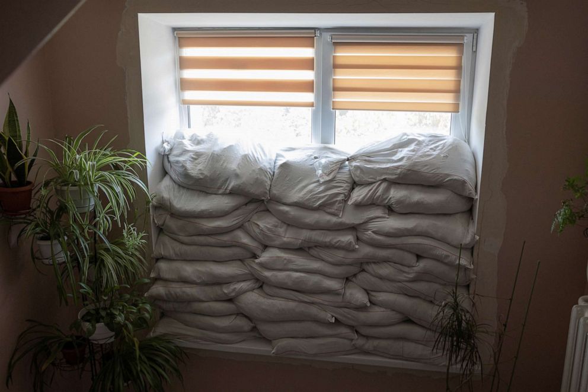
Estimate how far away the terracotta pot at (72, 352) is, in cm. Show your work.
Edges: (74, 336), (74, 366)
True span: about 14.3 cm
Span in pixels = 366 - 336 = 30 px
Focal length: about 530 px
Depth = focal length * true span / span in pixels = 530 * 14.3 / 30 = 252.6 cm
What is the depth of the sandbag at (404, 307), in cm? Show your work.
Edges: (368, 292), (439, 320)
True span: about 37.6 cm
Span in pixels = sqrt((439 - 368)^2 + (320 - 292)^2) = 76 px
Depth = focal length * true span / span in pixels = 530 * 37.6 / 76 = 262.2 cm
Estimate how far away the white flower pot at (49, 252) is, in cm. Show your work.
Edges: (38, 251), (63, 251)
True span: about 10.8 cm
Span in pixels = 63 - 38 = 25 px
Depth = focal length * true span / span in pixels = 530 * 10.8 / 25 = 229.0 cm
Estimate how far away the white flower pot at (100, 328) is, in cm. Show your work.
Edges: (78, 312), (111, 342)
True span: about 20.0 cm
Span in pixels = sqrt((111 - 78)^2 + (342 - 312)^2) = 45 px
Depth = focal length * true span / span in pixels = 530 * 20.0 / 45 = 235.6 cm
